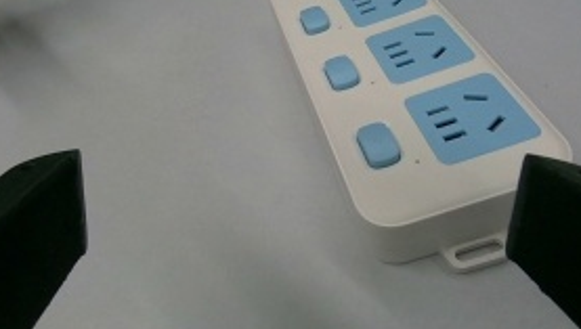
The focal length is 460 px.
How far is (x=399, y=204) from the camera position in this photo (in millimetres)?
151

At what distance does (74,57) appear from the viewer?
30.6 centimetres

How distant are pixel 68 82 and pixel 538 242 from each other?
28.5 centimetres

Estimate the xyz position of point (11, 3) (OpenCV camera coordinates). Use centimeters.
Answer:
(-26.1, -15.1, 39.4)

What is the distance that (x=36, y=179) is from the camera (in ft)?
0.250

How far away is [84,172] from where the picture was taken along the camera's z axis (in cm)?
23.3

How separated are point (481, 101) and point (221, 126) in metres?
0.121

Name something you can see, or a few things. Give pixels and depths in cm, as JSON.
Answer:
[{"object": "power strip", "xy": [407, 86], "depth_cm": 18.0}]

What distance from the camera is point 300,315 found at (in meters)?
0.165

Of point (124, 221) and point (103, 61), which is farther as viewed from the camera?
point (103, 61)

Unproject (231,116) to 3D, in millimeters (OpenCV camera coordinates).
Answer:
(-31, -25, 233)

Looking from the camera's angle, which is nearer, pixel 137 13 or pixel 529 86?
pixel 529 86

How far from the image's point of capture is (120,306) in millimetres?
182

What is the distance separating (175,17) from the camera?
0.306 m

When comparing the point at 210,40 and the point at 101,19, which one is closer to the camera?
the point at 210,40

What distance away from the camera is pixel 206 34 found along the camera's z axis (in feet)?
0.932

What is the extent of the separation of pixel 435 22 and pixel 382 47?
0.025 m

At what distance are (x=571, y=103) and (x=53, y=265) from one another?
0.198 m
